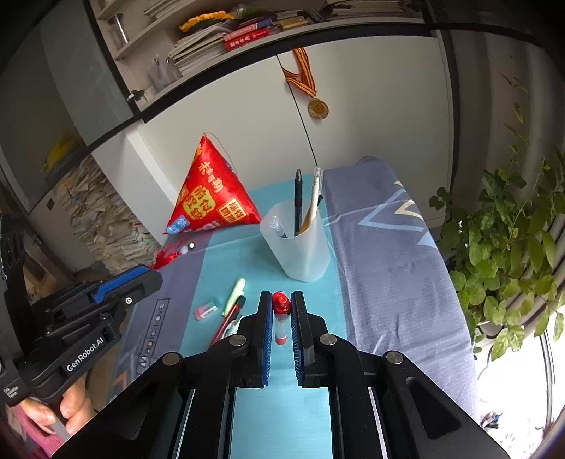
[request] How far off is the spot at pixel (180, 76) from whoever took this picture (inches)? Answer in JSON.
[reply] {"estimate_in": 20.2}
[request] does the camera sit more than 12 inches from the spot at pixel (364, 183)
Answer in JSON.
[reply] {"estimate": true}
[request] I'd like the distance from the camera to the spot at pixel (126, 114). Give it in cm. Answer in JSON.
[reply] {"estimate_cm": 51.3}
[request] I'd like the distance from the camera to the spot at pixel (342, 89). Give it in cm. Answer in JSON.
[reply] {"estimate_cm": 49.9}
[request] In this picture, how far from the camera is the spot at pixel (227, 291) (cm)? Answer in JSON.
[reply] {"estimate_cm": 34.3}
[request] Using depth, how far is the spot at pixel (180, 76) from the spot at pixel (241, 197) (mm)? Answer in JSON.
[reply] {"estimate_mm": 537}
